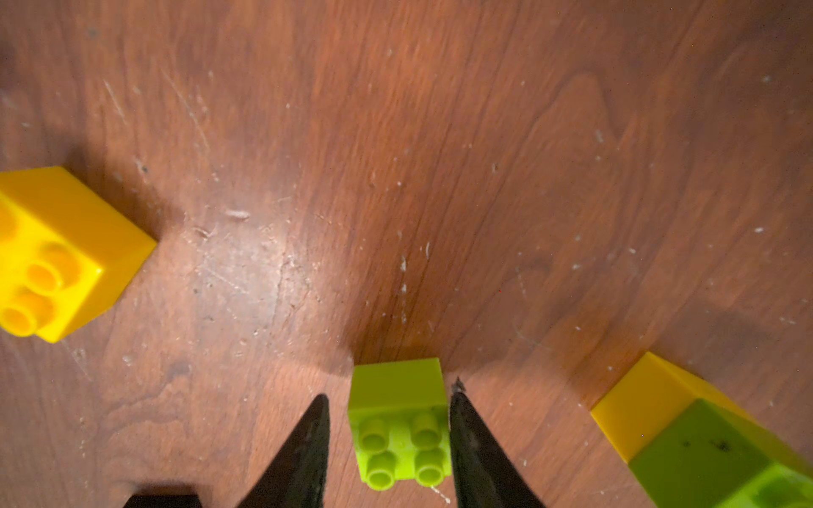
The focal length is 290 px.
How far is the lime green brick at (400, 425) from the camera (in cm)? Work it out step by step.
True size ≈ 3.0 cm
Endpoints: (352, 430), (449, 421)
Apparent size = √((449 - 352)² + (430 - 421)²) = 97 px
Depth = focal length · true size / apparent size = 290 · 3.0 / 97 = 9.0 cm
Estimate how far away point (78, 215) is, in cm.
7.3
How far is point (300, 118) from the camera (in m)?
0.076
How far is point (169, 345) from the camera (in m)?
0.101
